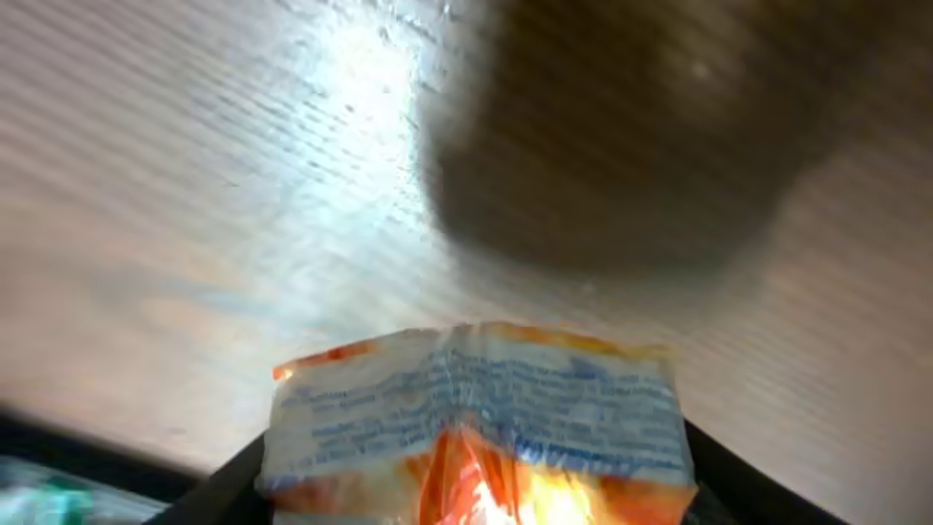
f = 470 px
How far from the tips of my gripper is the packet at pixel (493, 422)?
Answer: Around 3.2 cm
